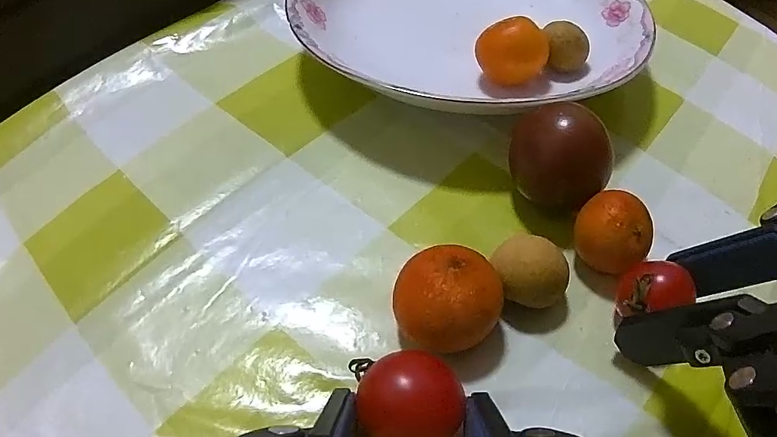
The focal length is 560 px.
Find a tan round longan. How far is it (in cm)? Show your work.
Location: (533, 271)
Endpoints: (518, 234), (547, 307)
Size in pixels = sqrt((547 - 518)**2 + (307 - 234)**2) = 79 px
Real size ~ 2.6 cm
Distance = focal length * real size / size in pixels = 560 * 2.6 / 79 = 18.4 cm
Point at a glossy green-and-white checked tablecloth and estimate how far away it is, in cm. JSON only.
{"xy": [105, 218], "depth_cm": 20.4}
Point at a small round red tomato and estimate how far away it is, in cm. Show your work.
Location: (411, 403)
Endpoints: (356, 401), (465, 401)
Size in pixels = 465 - 356 = 109 px
Real size ~ 2.9 cm
Distance = focal length * real size / size in pixels = 560 * 2.9 / 109 = 14.9 cm
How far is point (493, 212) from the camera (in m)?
0.212
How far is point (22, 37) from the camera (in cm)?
22.7
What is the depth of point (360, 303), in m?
0.188
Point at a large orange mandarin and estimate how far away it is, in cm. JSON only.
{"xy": [448, 299], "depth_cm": 16.1}
